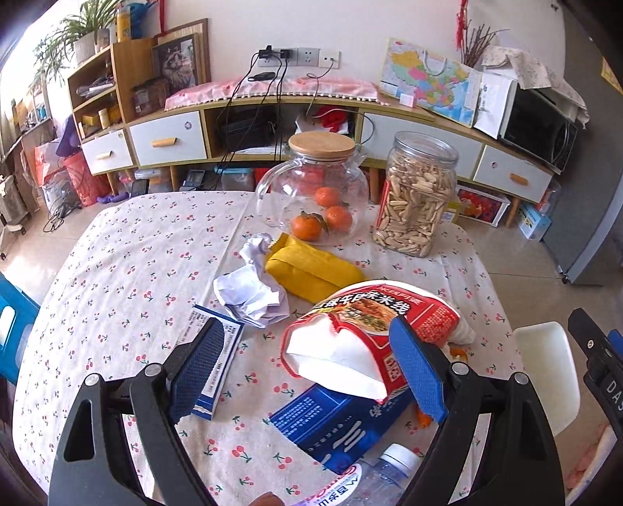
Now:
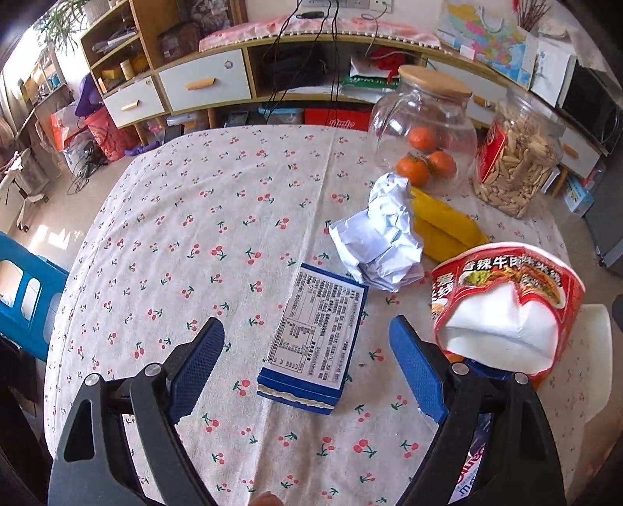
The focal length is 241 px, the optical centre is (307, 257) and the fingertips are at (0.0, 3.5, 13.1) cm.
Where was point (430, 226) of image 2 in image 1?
[308, 274]
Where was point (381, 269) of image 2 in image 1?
[246, 309]
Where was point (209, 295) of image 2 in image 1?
[138, 326]
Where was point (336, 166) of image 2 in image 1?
[244, 227]
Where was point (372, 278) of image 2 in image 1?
[242, 316]
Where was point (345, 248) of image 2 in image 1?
[218, 293]
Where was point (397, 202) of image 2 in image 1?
[247, 257]
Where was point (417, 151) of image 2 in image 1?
[319, 208]
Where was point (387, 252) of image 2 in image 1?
[254, 296]
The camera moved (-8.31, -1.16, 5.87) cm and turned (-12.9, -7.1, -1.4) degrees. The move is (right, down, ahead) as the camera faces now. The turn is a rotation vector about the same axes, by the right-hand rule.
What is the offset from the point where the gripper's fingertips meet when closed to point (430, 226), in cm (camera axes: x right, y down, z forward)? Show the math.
In image 1: (308, 274)
Lens distortion: too large to triangulate
Depth by eye ≈ 20.9 cm
Right of the camera ≈ 11.9 cm
Down from the camera ≈ -3.0 cm
From the fingertips = (right, down, depth) − fingertips = (11.9, -3.0, 20.9) − (0.0, 3.5, 13.1) = (11.9, -6.5, 7.8) cm
Would closing now pinch that exact spot? no
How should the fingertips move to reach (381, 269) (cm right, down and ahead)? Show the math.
In image 1: (246, 309)
Lens distortion: small
With the camera's turn undone = (246, 309) rotated by (12.9, 7.1, 1.4) degrees = (277, 252)
Shift in x = 277 − 381 = -104 px
Pixels from centre = 277 − 307 = -30 px
Depth = (focal length × move right − pixels from centre × move ahead) ÷ shift = (241 × (-8.31) − (-30) × 5.87) ÷ (-104) = (-2002.71 − (-176.1)) ÷ (-104) = -1826.61 ÷ (-104) = 17.6 cm
Right of the camera ≈ 5.6 cm
Down from the camera ≈ 0.9 cm
From the fingertips = (right, down, depth) − fingertips = (5.6, 0.9, 17.6) − (0.0, 3.5, 13.1) = (5.6, -2.6, 4.5) cm
Would closing now pinch that exact spot? no
